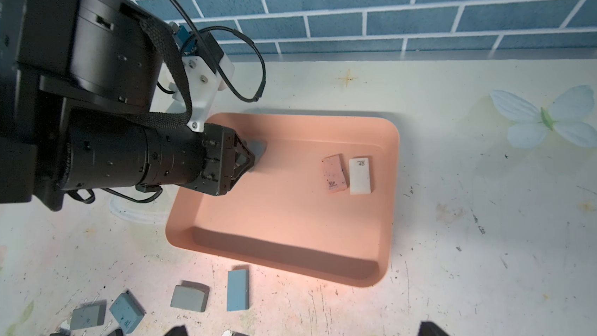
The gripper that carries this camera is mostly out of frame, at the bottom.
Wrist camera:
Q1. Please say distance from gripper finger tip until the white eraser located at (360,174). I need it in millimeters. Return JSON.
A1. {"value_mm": 243}

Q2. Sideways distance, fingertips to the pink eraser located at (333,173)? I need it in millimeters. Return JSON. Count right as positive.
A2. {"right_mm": 48}

